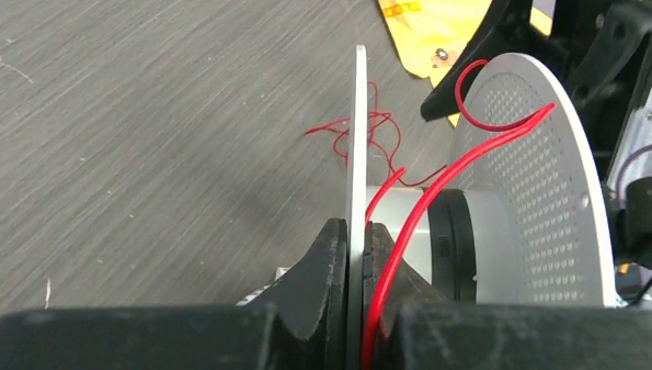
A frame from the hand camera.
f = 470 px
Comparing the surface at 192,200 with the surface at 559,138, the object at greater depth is the surface at 192,200.
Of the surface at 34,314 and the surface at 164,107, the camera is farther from the surface at 164,107.
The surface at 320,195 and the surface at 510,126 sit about 32 cm from each other.
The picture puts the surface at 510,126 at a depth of 16 cm.
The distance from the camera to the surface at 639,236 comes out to 47 cm.
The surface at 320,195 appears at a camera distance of 48 cm.
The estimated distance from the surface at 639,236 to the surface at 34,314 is 56 cm.
